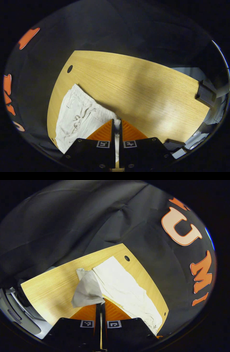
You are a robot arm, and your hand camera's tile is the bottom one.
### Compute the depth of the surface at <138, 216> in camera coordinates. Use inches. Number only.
17.8

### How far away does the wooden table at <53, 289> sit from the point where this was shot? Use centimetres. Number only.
17.7

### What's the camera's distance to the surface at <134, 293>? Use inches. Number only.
16.2

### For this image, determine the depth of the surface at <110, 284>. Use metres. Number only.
0.344

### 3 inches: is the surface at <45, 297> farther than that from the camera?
Yep.

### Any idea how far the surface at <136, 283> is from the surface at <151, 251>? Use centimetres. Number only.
31.8

